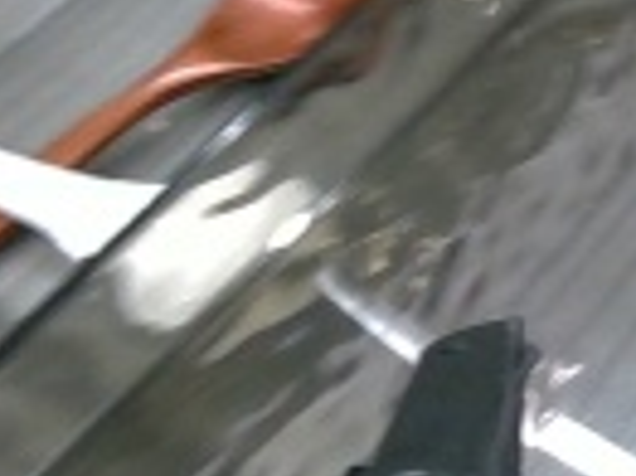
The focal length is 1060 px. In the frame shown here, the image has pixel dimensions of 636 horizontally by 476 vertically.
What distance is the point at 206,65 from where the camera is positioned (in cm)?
29.9

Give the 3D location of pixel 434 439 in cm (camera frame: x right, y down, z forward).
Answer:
(0.9, 1.5, 7.9)

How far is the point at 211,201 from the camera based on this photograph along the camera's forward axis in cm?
19.2

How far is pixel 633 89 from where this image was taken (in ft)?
0.864

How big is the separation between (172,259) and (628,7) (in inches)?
5.22

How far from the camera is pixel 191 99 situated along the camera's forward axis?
0.307m

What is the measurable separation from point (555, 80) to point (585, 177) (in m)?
0.025

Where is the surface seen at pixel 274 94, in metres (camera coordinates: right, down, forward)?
(-0.006, -0.025, 0.193)

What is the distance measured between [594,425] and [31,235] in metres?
0.154

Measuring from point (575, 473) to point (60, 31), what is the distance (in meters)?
0.207

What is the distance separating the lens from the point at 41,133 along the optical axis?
317 mm

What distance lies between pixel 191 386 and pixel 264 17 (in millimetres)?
140

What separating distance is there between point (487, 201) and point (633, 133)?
0.142ft

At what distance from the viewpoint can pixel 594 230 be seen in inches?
9.66

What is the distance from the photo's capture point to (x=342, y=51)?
199mm

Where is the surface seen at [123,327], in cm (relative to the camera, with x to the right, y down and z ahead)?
(-3.1, 1.6, 19.1)

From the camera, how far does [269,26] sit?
0.964 ft

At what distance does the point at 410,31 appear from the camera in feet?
0.690
